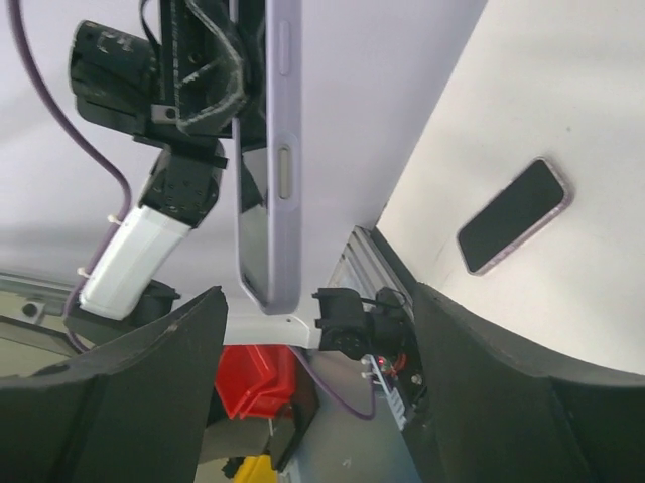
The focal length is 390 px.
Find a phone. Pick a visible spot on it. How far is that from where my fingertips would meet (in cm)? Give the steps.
Where the fingertips would meet: at (319, 292), depth ~ 14.9 cm
Phone: at (538, 195), depth ~ 43.0 cm
Ahead = object depth - fingertip depth = 43.0 - 14.9 = 28.1 cm
Right of the fingertips ~ 23.8 cm
Down from the fingertips ~ -7.3 cm
Total distance = sqrt(ahead**2 + right**2 + down**2) = sqrt(28.1**2 + 23.8**2 + (-7.3)**2) = 37.5 cm
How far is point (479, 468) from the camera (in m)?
0.088
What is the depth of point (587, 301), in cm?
36.0
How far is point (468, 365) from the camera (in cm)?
9.4
